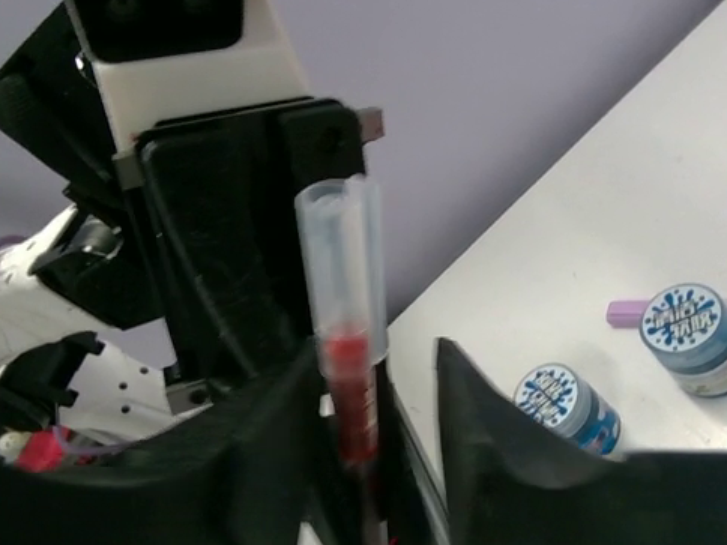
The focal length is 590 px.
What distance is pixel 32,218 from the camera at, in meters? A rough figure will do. 0.68
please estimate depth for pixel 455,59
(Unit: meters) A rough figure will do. 0.72
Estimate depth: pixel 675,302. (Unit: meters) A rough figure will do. 0.44
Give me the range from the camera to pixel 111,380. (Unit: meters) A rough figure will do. 0.49
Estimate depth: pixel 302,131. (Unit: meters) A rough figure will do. 0.16
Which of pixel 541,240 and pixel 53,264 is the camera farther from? pixel 541,240
